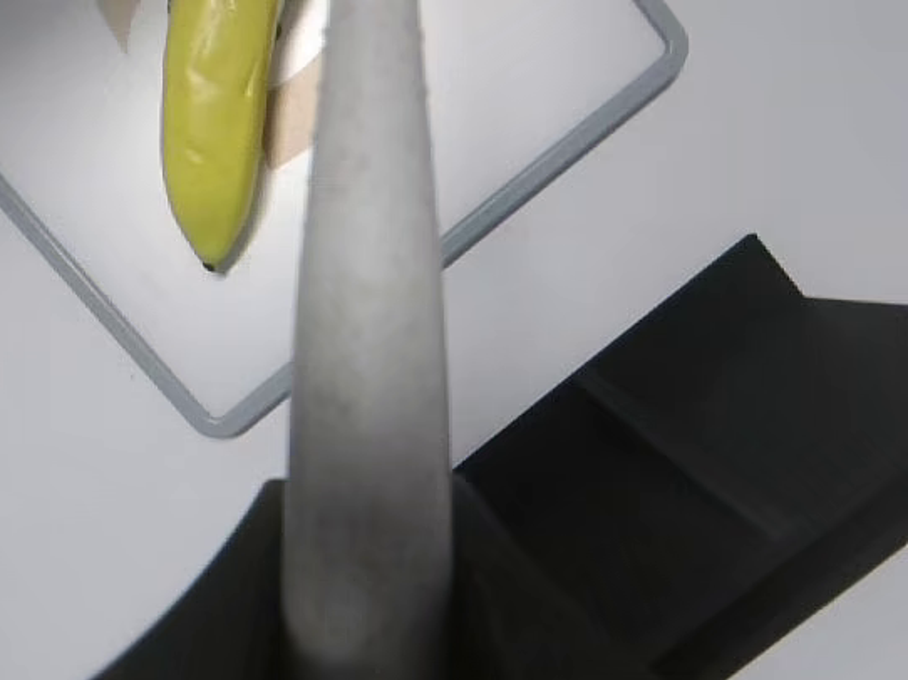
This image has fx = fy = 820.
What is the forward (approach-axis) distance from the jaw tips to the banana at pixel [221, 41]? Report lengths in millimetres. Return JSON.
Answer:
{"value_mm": 176}
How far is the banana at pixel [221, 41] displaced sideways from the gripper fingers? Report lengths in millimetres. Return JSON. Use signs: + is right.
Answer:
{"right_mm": -41}
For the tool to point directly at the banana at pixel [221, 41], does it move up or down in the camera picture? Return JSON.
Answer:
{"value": "up"}
